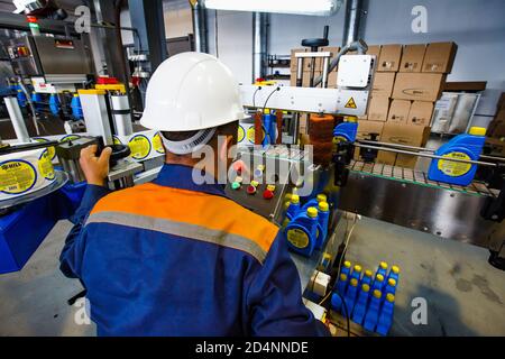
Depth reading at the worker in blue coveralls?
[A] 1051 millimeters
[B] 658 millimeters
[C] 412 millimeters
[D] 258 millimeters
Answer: [B]
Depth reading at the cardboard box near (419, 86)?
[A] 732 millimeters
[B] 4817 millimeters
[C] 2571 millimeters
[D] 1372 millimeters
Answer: [C]
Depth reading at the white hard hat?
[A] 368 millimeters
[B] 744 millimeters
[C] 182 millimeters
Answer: [B]
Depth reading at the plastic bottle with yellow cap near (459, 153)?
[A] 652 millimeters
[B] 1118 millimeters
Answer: [B]
